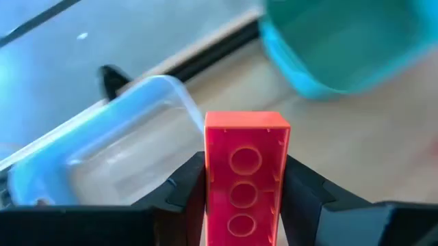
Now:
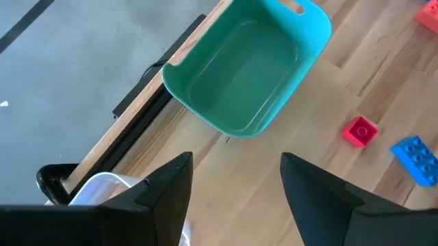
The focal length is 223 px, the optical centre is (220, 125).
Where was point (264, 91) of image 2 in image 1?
[358, 65]
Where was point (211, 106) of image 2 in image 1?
hidden
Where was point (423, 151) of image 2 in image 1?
out of view
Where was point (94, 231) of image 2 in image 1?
on the gripper
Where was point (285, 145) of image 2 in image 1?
[362, 131]
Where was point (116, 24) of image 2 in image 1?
out of view
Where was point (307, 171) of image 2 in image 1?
on the gripper
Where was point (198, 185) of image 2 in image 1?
hidden
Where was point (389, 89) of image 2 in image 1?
out of view
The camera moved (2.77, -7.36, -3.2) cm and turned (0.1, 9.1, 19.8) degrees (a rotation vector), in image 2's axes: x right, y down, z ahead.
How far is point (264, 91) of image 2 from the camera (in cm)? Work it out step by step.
Match in image 1: (358, 65)
Lens distortion: small
Corrected for the turn = (358, 65) rotated by (-0.1, -9.1, -19.8) degrees = (288, 35)
Parallax in y = 35 - 91 = -56 px
Pixels from centre = 35 - 125 = -90 px
Depth = (focal length * move down - pixels from centre * move ahead) / parallax = (223 * (-7.36) - (-90) * (-3.2)) / (-56) = (-1641.28 - 288) / (-56) = -1929.28 / (-56) = 34.5 cm
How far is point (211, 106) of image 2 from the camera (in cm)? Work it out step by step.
Match in image 1: hidden, so can't triangulate
Estimated depth ~ 33.3 cm
